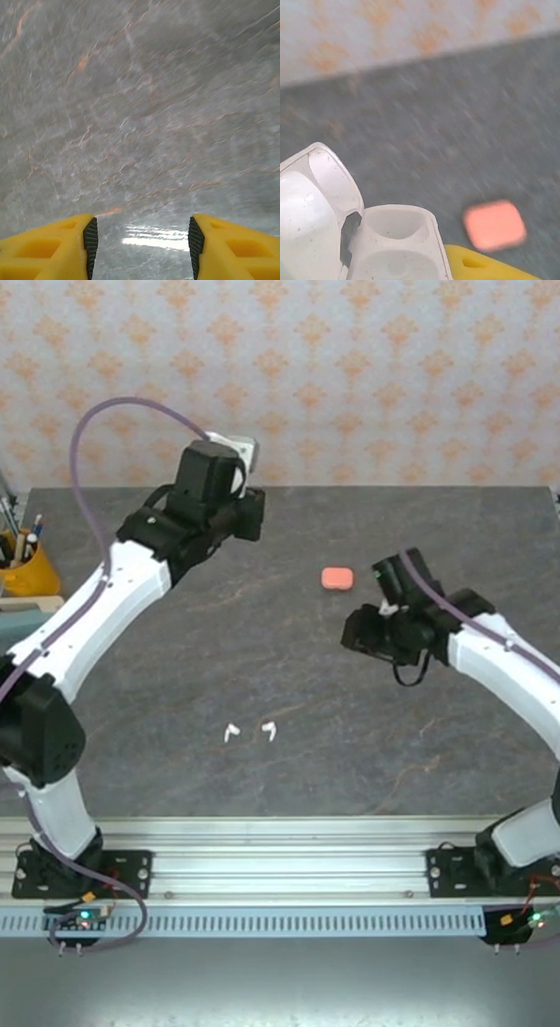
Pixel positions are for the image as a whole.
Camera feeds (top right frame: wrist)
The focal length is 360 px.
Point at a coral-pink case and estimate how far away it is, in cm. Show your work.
Location: (494, 224)
Endpoints: (466, 232), (523, 218)
Size in pixels = sqrt((523 - 466)^2 + (232 - 218)^2) = 59 px
Real size ≈ 6.2 cm
Distance from the camera = focal length * real size / size in pixels = 360 * 6.2 / 59 = 37.8 cm
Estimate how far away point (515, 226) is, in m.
0.368
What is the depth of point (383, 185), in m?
0.404
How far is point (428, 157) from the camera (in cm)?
42.6
